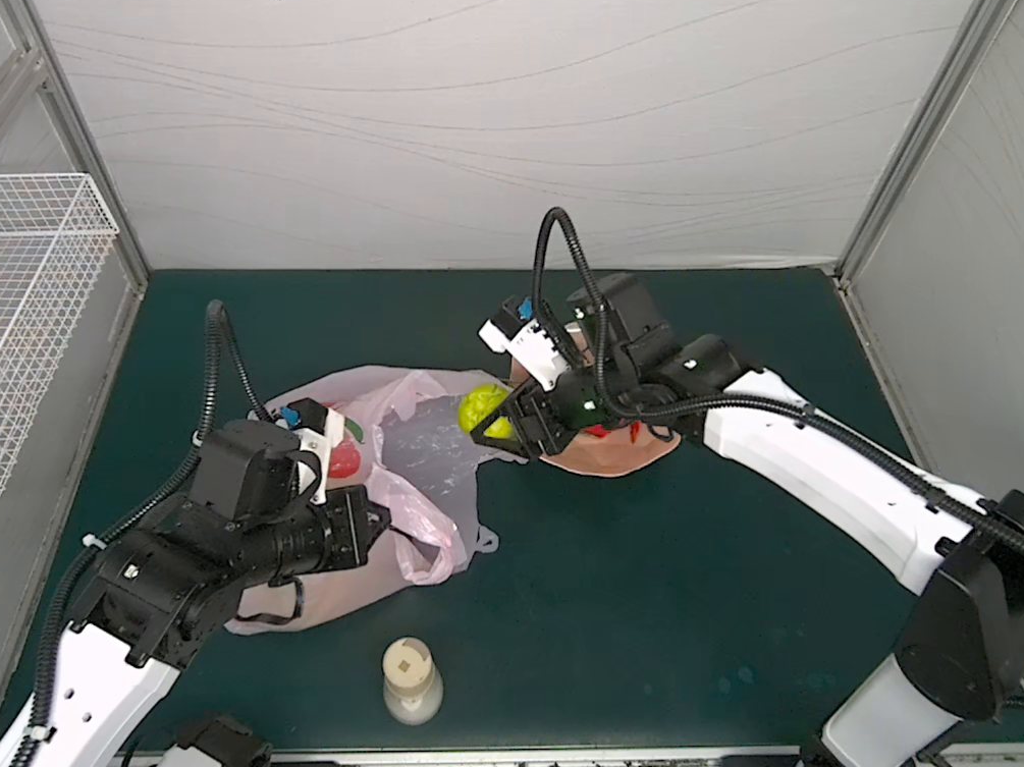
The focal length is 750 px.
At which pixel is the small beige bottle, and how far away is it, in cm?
(413, 694), 74.6 cm
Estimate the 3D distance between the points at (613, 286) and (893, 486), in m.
0.255
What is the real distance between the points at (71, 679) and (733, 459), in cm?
47.6
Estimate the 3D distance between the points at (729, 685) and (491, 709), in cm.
26.8
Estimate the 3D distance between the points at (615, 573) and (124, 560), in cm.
61.0
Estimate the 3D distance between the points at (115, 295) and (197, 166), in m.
0.285
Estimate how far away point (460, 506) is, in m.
0.964
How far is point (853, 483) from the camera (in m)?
0.502
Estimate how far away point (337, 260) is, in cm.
124.5
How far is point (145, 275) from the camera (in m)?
1.257
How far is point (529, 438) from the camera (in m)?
0.703
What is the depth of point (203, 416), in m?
0.526
